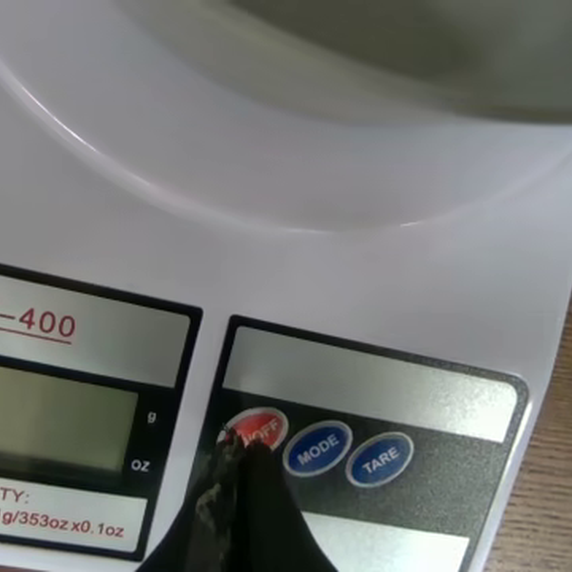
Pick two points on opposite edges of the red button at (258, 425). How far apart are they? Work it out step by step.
True size ≈ 1.2 cm
Endpoints: (231, 421), (287, 431)
Size in the image = √((287 − 231)² + (431 − 421)²) = 57 px
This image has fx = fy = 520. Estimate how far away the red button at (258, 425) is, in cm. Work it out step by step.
Depth = focal length × true size ÷ size in the image = 520 × 1.2 ÷ 57 = 10.9 cm
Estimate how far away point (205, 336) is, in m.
0.10
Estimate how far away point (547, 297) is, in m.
0.11
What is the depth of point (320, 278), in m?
0.10
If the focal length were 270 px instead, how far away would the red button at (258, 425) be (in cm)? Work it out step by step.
Depth = focal length × true size ÷ size in the image = 270 × 1.2 ÷ 57 = 5.7 cm
